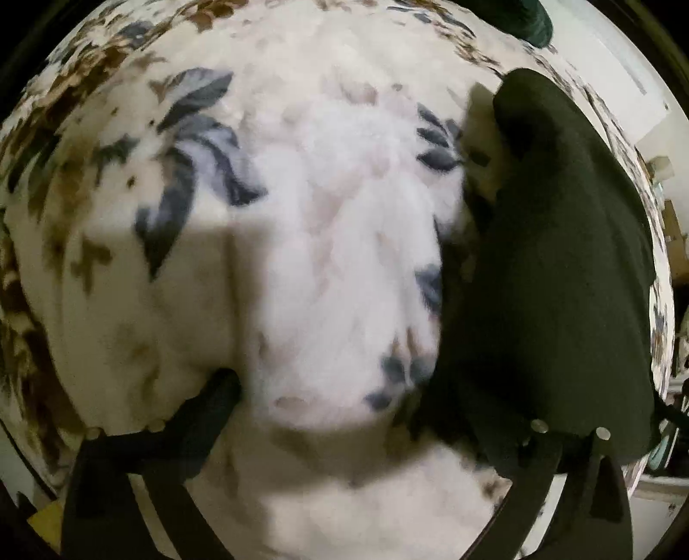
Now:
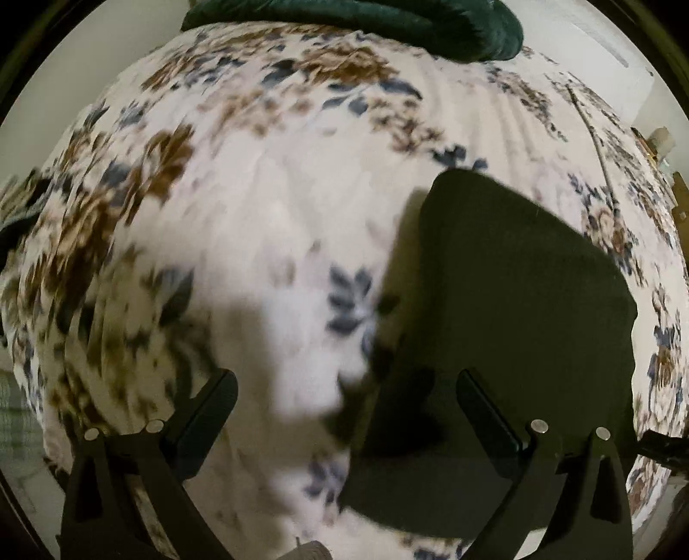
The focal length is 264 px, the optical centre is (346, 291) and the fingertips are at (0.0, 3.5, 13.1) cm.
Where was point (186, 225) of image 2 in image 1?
[231, 43]
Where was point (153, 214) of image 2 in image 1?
[187, 34]
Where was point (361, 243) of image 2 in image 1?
[445, 99]
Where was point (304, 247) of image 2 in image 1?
[385, 82]
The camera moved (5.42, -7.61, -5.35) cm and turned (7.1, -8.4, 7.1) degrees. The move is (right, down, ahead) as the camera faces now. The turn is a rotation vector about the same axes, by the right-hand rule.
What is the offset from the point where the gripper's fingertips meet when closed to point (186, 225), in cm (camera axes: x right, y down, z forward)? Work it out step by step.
In image 1: (231, 43)
Lens distortion: too large to triangulate
Estimated depth ~ 17.5 cm
Right of the camera ~ -12.5 cm
Down from the camera ~ -5.2 cm
Offset = (right, down, depth) - fingertips = (-12.5, -5.2, 17.5) - (0.0, 3.5, 13.1) = (-12.5, -8.7, 4.4) cm
Between the fingers? no
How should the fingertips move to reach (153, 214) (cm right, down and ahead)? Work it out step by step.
In image 1: (187, 34)
Lens distortion: too large to triangulate
Estimated depth ~ 17.5 cm
Right of the camera ~ -16.6 cm
Down from the camera ~ -6.6 cm
Offset = (right, down, depth) - fingertips = (-16.6, -6.6, 17.5) - (0.0, 3.5, 13.1) = (-16.6, -10.1, 4.4) cm
Between the fingers? no
